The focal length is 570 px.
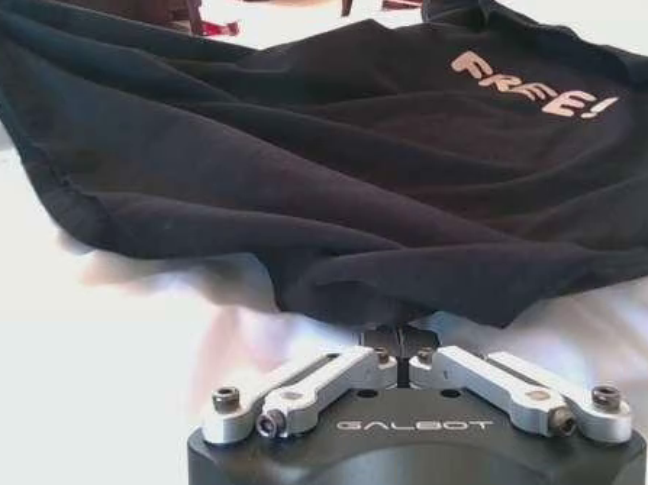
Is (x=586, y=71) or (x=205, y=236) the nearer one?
(x=205, y=236)

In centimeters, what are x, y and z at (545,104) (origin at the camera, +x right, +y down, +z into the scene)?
(21.1, -13.1, 51.8)

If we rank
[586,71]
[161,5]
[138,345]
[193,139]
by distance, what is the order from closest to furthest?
[138,345], [193,139], [586,71], [161,5]

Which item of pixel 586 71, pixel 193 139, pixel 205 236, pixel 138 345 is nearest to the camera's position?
pixel 138 345

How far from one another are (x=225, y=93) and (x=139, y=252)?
7.40 inches

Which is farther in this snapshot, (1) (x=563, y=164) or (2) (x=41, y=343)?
(1) (x=563, y=164)

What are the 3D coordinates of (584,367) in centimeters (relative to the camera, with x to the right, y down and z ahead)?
(11.2, 5.4, 23.8)

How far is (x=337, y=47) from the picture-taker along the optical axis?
48.2 cm

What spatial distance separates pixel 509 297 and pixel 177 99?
295 mm

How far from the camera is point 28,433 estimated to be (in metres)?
0.214

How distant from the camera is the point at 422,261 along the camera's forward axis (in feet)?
0.772

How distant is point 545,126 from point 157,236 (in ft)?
1.098

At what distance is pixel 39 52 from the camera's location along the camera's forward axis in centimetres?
42.9

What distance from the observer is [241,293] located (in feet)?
0.905

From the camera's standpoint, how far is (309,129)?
393mm

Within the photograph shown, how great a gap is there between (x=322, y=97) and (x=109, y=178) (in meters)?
0.191

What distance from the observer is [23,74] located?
40.8 cm

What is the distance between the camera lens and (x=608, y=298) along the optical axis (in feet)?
0.893

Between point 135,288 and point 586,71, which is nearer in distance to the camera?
point 135,288

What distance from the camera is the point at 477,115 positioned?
1.505 ft

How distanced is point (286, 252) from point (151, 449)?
103 millimetres

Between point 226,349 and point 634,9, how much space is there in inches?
36.70

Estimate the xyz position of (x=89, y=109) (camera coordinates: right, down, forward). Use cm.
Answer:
(-15.4, -8.8, 37.9)
